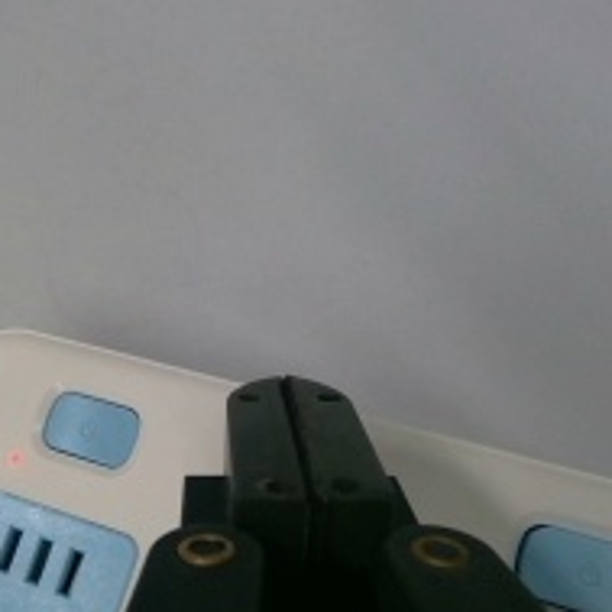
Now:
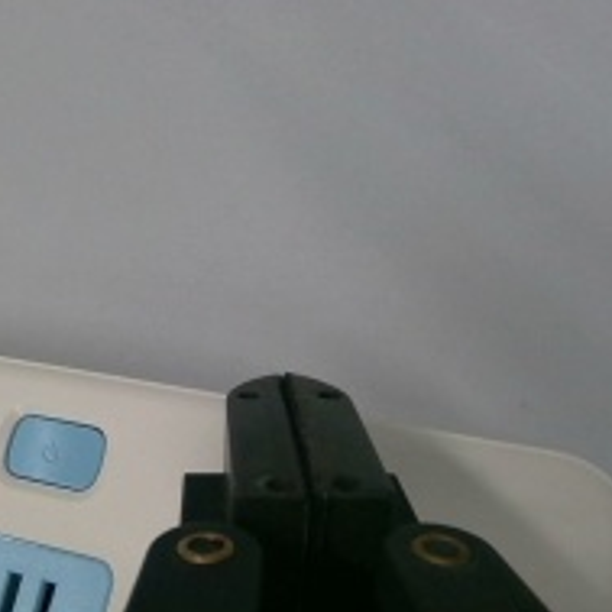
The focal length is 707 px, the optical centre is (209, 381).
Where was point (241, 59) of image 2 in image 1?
[469, 74]
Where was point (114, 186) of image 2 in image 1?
[327, 199]
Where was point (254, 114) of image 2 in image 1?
[484, 135]
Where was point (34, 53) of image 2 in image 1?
[234, 49]
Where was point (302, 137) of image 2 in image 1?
[539, 164]
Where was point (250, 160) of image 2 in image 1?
[480, 184]
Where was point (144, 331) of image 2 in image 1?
[360, 359]
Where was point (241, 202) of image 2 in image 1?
[469, 229]
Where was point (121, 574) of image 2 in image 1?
out of view
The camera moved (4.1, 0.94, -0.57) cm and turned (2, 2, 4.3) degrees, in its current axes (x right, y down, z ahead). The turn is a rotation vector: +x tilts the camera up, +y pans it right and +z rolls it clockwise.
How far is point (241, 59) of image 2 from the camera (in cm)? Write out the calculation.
Match in image 1: (469, 74)
Lens distortion: small
Without the rotation = (469, 74) rotated by (-2, -2, -4.3) degrees = (416, 89)
Disparity in x = 416 - 241 = 175 px
Pixels from centre = 416 - 209 = 207 px
Depth = (focal length * move right - pixels from centre * move ahead) / disparity = (707 * 4.1 - 207 * (-0.57)) / 175 = (2898.7 - (-117.99)) / 175 = 3016.69 / 175 = 17.2 cm
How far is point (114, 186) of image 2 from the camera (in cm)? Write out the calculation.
Match in image 1: (327, 199)
Lens distortion: small
Without the rotation = (327, 199) rotated by (-2, -2, -4.3) degrees = (288, 219)
Disparity in x = 288 - 114 = 174 px
Pixels from centre = 288 - 209 = 79 px
Depth = (focal length * move right - pixels from centre * move ahead) / disparity = (707 * 4.1 - 79 * (-0.57)) / 174 = (2898.7 - (-45.03)) / 174 = 2943.73 / 174 = 16.9 cm
